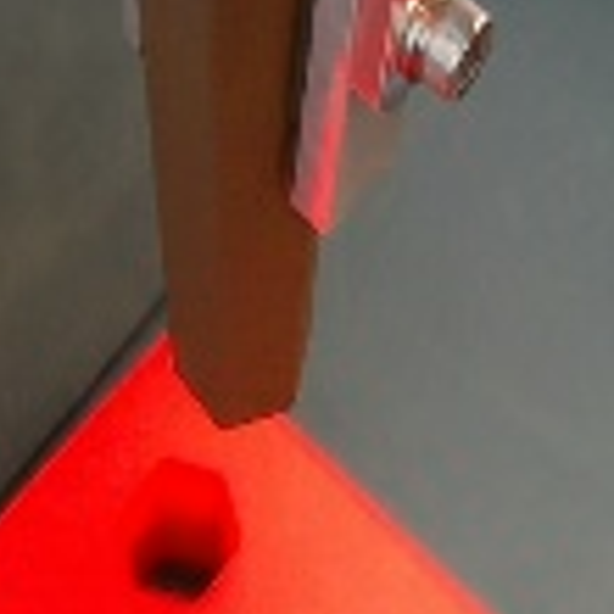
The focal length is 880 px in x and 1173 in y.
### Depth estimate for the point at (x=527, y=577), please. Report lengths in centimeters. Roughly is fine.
Its depth is about 32 cm.

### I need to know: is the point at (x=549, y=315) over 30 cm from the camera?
Yes

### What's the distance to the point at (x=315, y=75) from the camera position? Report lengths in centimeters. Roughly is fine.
Looks like 12 cm.

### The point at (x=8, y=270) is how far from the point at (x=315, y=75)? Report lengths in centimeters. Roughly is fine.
About 22 cm apart.

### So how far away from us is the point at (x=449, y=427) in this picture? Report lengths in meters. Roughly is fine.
Looks like 0.35 m.

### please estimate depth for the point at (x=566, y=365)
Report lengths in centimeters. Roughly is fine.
It's about 37 cm away.

